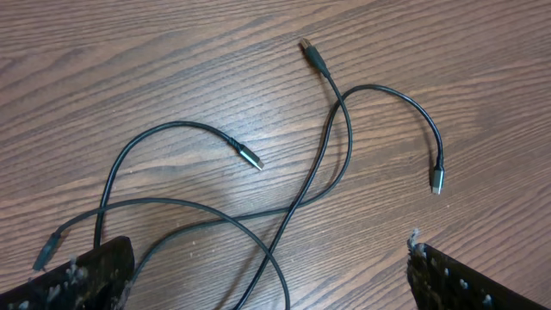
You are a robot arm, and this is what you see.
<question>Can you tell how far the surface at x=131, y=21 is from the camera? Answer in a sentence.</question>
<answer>The surface at x=131, y=21 lies at roughly 26.9cm from the camera.</answer>
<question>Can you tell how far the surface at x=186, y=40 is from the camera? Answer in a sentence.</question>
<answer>The surface at x=186, y=40 lies at roughly 27.9cm from the camera.</answer>
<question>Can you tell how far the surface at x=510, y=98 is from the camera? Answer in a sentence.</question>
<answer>The surface at x=510, y=98 lies at roughly 36.0cm from the camera.</answer>
